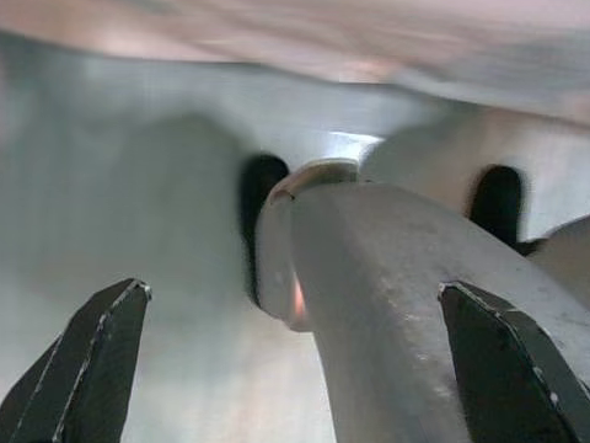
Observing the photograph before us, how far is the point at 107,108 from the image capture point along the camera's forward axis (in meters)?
0.57

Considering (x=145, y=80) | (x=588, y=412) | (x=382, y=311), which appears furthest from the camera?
(x=145, y=80)

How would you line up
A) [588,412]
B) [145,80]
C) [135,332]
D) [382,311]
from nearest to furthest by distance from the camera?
[588,412] < [135,332] < [382,311] < [145,80]

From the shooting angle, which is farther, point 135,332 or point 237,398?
point 237,398

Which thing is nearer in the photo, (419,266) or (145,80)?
(419,266)

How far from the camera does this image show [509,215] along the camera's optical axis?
23.65 inches

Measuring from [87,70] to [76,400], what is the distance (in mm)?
561

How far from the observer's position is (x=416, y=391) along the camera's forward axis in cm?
11.6

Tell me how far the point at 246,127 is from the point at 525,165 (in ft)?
1.18

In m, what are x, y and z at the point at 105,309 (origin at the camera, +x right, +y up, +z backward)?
(-0.035, -0.016, -0.090)

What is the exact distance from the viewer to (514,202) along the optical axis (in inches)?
24.08

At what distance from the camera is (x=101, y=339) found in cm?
8.3

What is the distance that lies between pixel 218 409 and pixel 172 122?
1.244ft

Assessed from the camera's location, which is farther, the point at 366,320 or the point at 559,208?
the point at 559,208

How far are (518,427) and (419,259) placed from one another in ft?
0.28

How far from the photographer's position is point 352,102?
0.61m

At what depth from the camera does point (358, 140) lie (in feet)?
2.01

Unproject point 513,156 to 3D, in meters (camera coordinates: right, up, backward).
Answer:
(0.277, 0.082, -0.651)

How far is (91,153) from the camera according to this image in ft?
1.87

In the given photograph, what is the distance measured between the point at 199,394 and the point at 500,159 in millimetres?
496

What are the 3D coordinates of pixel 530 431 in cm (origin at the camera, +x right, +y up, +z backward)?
(3.6, -3.3, -7.9)

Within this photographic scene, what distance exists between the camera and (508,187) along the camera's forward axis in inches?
24.50

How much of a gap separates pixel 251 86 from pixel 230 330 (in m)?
0.31
